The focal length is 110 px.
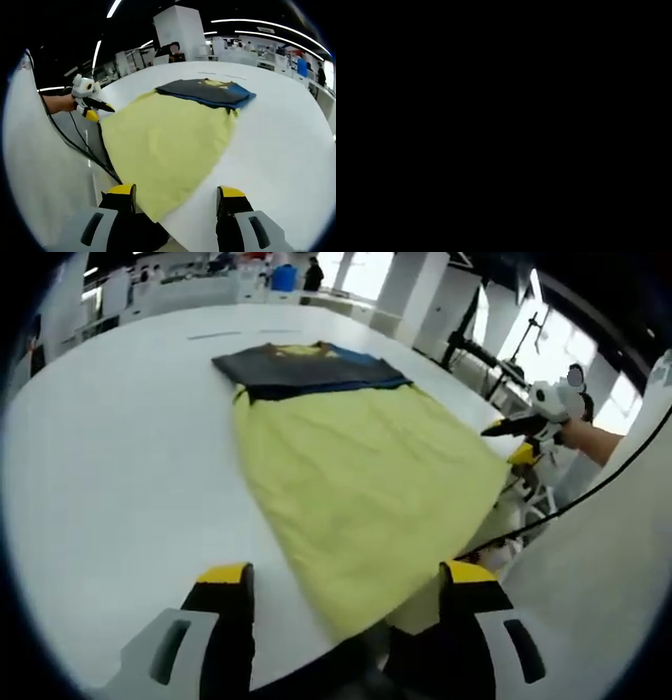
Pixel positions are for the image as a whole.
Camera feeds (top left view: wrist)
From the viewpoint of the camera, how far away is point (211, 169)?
0.131 meters

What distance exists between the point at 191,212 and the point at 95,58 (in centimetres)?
620.0

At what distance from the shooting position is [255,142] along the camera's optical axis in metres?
0.142

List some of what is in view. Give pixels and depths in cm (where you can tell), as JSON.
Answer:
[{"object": "garment", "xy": [206, 93], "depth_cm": 29.5}, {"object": "black cable", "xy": [85, 153]}, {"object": "sheet", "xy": [163, 141], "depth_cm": 19.2}]

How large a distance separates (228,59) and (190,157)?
1.242 m

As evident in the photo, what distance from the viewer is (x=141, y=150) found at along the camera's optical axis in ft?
0.619

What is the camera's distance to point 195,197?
110 millimetres

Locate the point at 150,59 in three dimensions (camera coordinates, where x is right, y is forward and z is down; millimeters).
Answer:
(-1025, 4175, -3371)

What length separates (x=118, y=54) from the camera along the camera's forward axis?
3900mm

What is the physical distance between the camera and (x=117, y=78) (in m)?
4.441

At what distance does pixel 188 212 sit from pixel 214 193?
0.119ft

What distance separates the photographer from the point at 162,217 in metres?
0.098

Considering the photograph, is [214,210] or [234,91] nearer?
[214,210]

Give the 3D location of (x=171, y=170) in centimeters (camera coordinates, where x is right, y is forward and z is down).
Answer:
(-0.2, 14.6, 4.9)

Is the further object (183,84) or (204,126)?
(183,84)

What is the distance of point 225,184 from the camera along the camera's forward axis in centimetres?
11.2

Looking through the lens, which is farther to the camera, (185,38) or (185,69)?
(185,38)

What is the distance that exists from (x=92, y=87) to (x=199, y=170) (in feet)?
1.369
